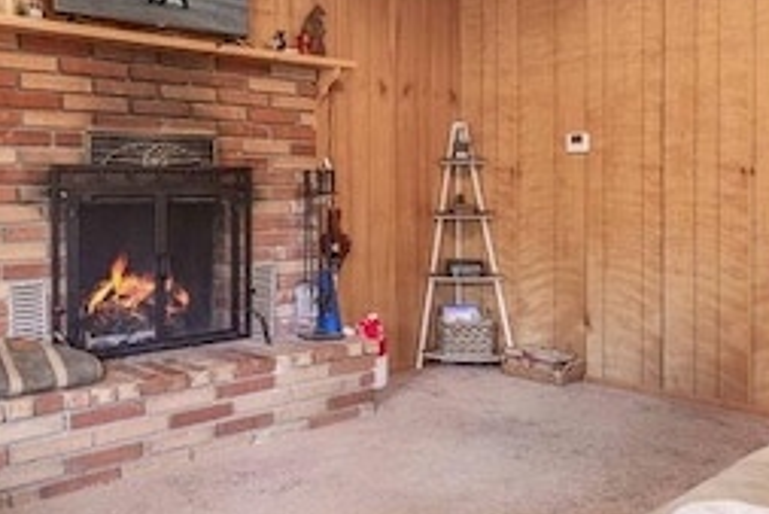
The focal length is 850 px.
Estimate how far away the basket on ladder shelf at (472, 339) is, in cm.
492.2
